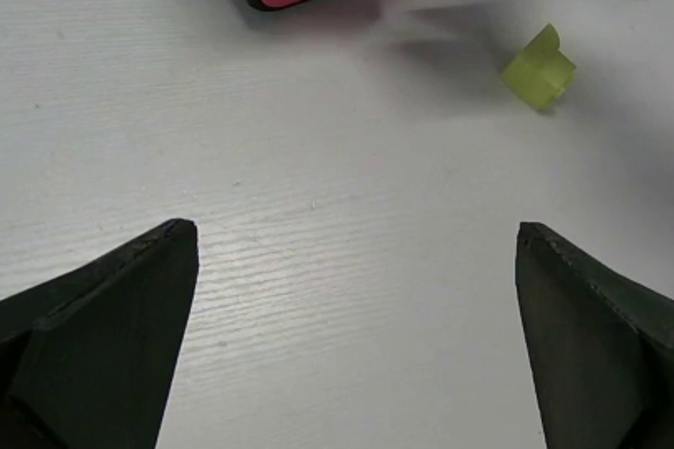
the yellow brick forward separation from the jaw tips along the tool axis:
10.6 in.
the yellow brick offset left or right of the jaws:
Right: 4.8 in.
